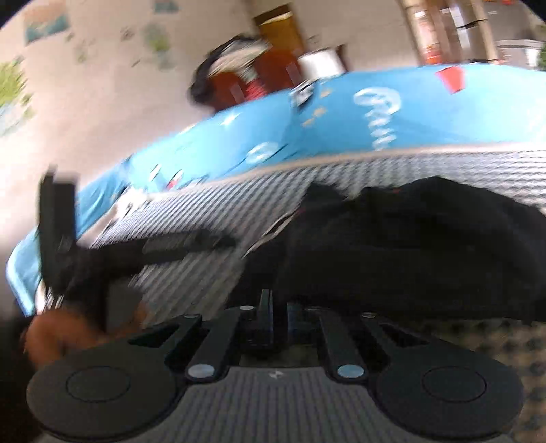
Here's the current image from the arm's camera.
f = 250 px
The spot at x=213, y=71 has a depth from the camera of 1489 millimeters.
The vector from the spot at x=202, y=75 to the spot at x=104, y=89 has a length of 733 millimeters.
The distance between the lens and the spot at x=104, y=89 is 1045 millimeters.
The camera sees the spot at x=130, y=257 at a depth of 153 millimeters.
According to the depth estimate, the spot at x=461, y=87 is 329 millimeters from the camera.
